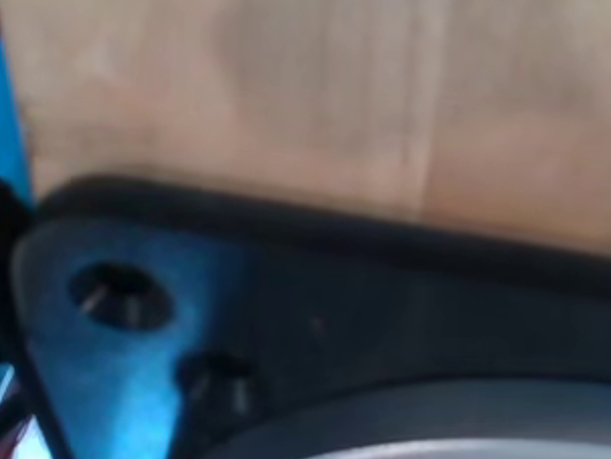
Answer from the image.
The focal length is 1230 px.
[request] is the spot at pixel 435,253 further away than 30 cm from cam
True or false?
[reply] false
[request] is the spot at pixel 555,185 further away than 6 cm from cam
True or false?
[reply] true
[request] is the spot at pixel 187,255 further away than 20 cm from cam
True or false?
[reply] false
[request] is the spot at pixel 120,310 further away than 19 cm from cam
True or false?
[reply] false
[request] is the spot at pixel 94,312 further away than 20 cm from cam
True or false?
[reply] false
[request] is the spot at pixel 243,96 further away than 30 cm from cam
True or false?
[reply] false
